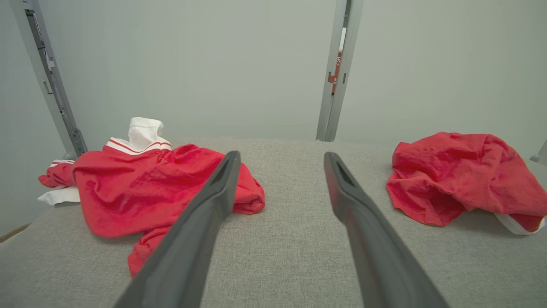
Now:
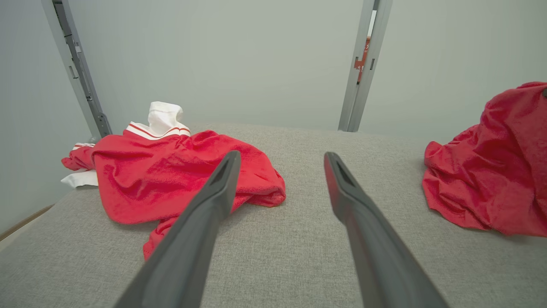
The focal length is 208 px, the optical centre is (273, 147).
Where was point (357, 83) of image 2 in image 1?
[332, 94]
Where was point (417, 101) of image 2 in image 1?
[386, 111]
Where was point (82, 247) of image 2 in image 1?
[64, 262]
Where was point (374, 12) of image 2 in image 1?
[344, 29]
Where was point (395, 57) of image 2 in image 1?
[364, 71]
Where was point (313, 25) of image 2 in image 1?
[288, 42]
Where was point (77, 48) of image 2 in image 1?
[51, 63]
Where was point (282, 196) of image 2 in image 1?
[261, 204]
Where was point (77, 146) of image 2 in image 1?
[55, 163]
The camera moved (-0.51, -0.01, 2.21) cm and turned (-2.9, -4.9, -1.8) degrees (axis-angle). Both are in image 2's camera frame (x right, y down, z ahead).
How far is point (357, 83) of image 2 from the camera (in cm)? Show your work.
Match in image 1: (332, 94)
Lens distortion: small
With the camera's turn undone = (332, 94) rotated by (2.9, 4.9, 1.8) degrees = (355, 83)
Parallax in x = 355 - 357 = -2 px, too small to triangulate
Depth by eye ≈ 70.2 cm
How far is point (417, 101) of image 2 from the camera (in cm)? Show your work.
Match in image 1: (386, 111)
Lens distortion: small
With the camera's turn undone = (386, 111) rotated by (2.9, 4.9, 1.8) degrees = (413, 102)
Parallax in x = 413 - 417 = -4 px, too small to triangulate
Depth by eye ≈ 70.1 cm
